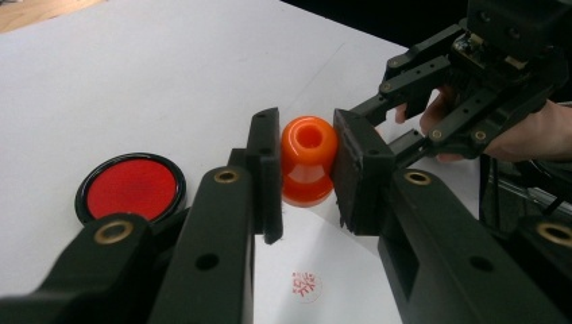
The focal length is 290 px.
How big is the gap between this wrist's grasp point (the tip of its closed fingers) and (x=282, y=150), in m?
0.011

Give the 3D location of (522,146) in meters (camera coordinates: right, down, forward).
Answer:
(0.163, -0.011, 0.200)

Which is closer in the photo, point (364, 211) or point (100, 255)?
point (100, 255)

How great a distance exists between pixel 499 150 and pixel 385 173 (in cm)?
19.4

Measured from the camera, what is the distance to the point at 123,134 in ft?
0.800

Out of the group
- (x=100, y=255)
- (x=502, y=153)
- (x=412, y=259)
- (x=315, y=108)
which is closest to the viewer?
(x=100, y=255)

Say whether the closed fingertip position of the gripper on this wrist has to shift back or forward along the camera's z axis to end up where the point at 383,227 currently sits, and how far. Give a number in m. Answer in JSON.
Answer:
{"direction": "back", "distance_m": 0.028}

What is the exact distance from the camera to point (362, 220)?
8.5 centimetres

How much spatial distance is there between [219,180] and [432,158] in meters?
0.274

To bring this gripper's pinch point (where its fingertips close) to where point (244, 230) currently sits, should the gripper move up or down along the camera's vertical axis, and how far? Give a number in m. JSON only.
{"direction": "down", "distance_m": 0.018}

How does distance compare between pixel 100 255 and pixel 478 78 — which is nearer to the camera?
pixel 100 255

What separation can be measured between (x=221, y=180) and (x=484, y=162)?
12.92 inches

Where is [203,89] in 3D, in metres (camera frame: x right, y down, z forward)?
(-0.085, -0.074, 0.299)

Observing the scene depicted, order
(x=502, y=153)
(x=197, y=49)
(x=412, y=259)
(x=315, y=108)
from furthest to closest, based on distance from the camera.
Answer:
(x=197, y=49) → (x=315, y=108) → (x=502, y=153) → (x=412, y=259)

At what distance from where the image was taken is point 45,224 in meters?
0.186

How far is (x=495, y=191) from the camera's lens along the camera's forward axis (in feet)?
4.040

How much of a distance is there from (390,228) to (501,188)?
1.534m

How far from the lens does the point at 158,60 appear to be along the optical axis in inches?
12.55

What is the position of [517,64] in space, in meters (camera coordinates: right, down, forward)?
(0.133, -0.057, 0.167)

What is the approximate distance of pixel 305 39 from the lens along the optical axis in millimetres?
406

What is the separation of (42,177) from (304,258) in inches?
7.61

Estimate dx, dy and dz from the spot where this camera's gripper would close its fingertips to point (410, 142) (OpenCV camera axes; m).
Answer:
(0.067, -0.007, 0.061)

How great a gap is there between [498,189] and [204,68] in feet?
4.570

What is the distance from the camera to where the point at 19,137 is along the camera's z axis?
0.224 m

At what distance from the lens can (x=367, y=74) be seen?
1.229 ft

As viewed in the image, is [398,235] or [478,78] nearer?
[398,235]

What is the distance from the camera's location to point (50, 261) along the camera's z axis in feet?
0.566
